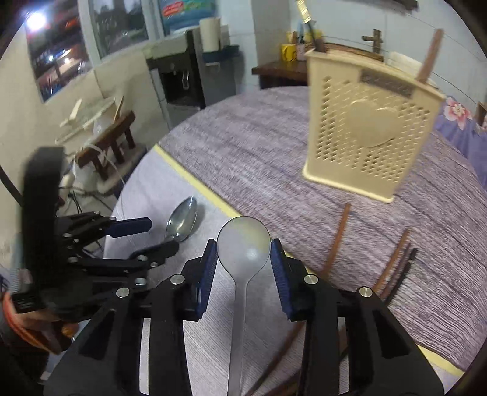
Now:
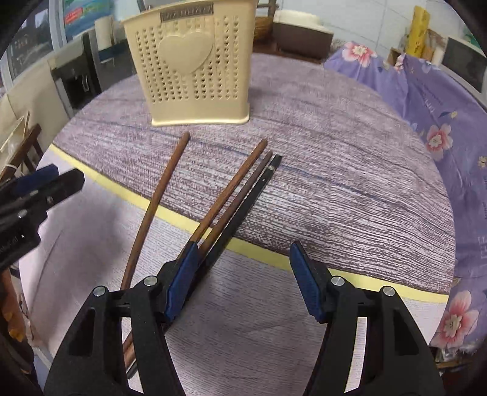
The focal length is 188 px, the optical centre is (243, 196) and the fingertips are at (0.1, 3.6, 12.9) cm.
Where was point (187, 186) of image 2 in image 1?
[350, 267]
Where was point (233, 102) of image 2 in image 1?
[390, 184]
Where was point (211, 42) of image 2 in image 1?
[400, 126]
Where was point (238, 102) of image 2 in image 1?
[394, 185]
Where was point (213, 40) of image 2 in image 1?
[402, 125]
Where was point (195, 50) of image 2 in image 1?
[383, 127]
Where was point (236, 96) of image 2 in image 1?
[395, 180]
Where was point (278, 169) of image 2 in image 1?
[413, 261]
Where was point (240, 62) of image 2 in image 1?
[414, 154]
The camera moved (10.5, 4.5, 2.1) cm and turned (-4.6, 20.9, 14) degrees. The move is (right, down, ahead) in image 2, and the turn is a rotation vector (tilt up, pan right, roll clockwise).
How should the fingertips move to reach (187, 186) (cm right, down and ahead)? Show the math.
In image 1: (350, 267)
Lens distortion: too large to triangulate
Depth ≈ 16.4 cm
Right of the camera ≈ -5.1 cm
Down from the camera ≈ -0.9 cm
From the fingertips = (right, down, depth) - fingertips = (-5.1, -0.9, 16.4) - (0.1, 3.6, 12.9) = (-5.2, -4.5, 3.5) cm
Between the fingers? no
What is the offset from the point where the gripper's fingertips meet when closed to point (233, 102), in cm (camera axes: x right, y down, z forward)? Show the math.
In image 1: (390, 184)
Lens distortion: too large to triangulate
Depth ≈ 19.7 cm
Right of the camera ≈ -1.2 cm
Down from the camera ≈ -10.9 cm
From the fingertips = (right, down, depth) - fingertips = (-1.2, -10.9, 19.7) - (0.1, 3.6, 12.9) = (-1.3, -14.5, 6.8) cm
Between the fingers? no
